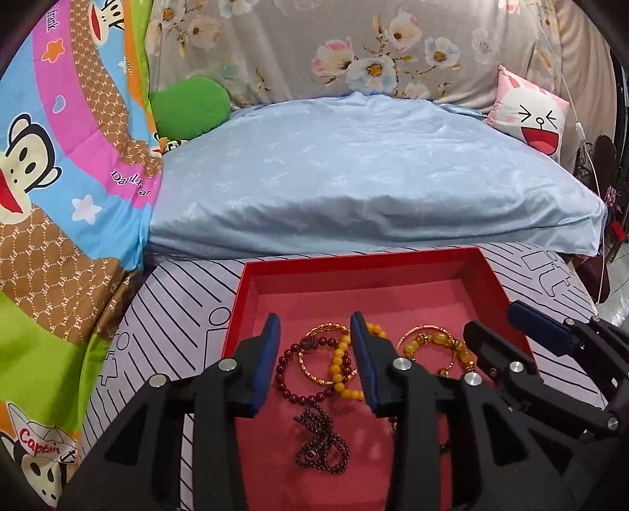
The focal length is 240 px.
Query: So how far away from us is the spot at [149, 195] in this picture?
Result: 38.2 cm.
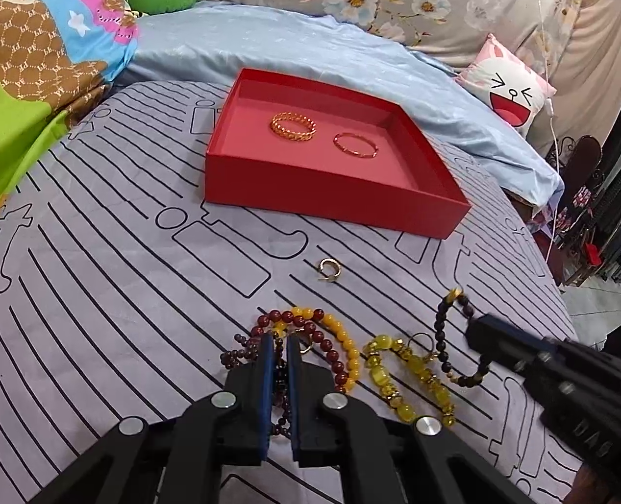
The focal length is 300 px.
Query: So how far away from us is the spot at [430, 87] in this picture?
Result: 70.1 cm.
